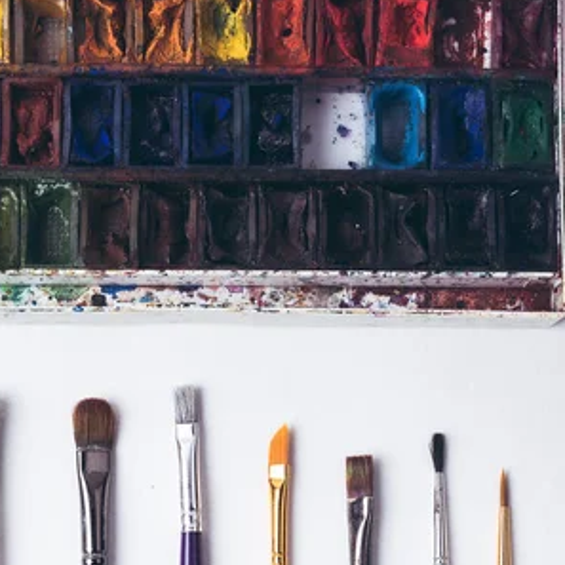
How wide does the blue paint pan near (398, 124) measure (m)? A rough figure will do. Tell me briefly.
Around 0.02 metres, I'd say.
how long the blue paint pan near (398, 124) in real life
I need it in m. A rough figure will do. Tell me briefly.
Somewhere around 0.03 metres.
